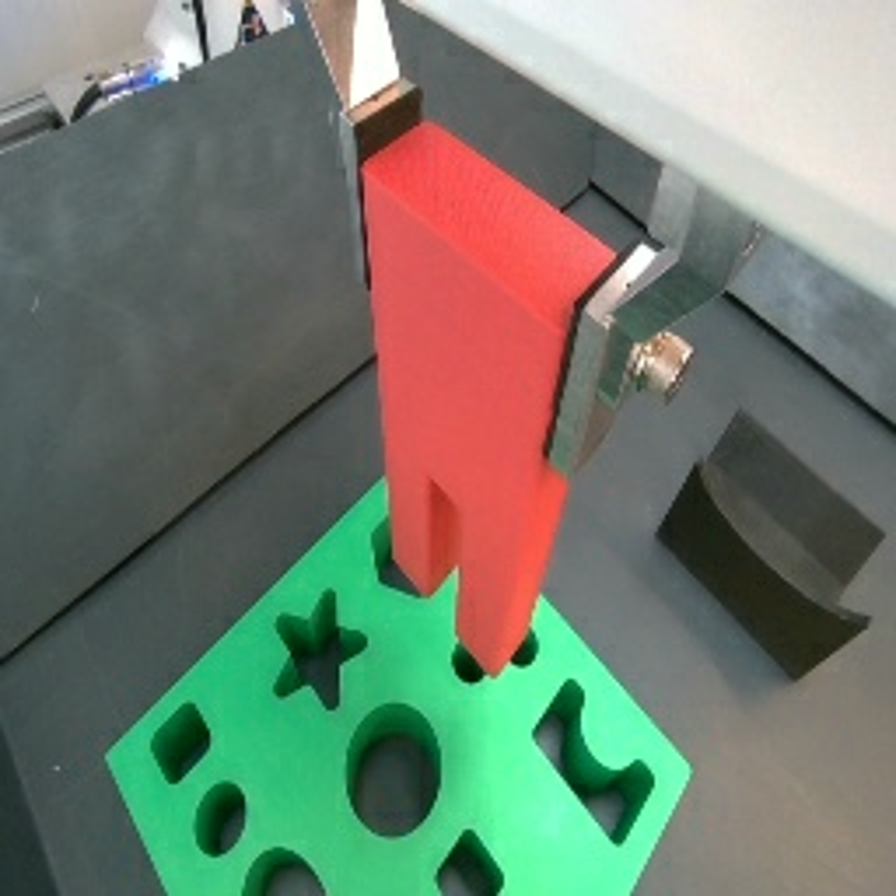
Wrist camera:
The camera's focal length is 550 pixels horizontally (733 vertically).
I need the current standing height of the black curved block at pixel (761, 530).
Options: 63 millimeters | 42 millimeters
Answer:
63 millimeters
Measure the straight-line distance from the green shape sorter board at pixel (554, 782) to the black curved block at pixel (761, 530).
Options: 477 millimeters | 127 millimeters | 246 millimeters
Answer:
246 millimeters
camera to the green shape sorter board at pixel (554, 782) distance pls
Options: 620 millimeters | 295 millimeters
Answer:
295 millimeters
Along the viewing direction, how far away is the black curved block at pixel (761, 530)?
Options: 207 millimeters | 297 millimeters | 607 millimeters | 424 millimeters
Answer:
424 millimeters
